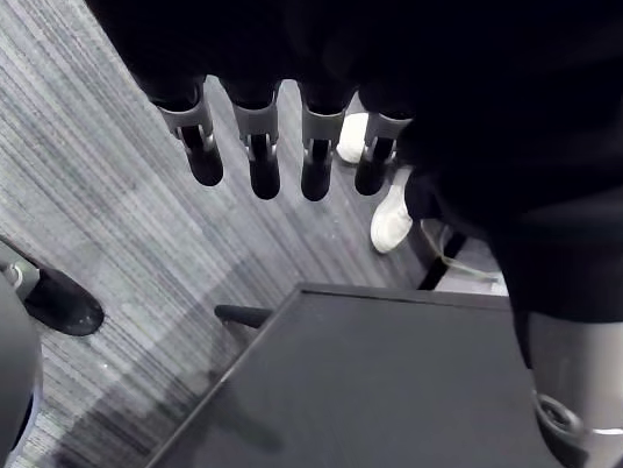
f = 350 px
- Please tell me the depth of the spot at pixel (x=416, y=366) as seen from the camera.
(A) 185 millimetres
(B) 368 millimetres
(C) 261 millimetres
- (C)
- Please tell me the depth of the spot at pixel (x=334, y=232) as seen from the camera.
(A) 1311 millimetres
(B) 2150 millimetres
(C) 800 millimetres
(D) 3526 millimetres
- (C)
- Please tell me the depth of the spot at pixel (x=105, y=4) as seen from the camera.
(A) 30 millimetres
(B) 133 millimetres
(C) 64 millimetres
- (C)
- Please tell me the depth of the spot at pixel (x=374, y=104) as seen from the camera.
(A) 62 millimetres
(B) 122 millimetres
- (A)
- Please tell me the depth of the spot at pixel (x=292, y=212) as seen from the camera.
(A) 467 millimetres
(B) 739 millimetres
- (B)
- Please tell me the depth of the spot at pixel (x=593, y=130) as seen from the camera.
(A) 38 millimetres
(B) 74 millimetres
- (A)
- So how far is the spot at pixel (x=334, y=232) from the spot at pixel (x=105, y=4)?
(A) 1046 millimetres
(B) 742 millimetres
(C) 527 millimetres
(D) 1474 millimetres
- (B)
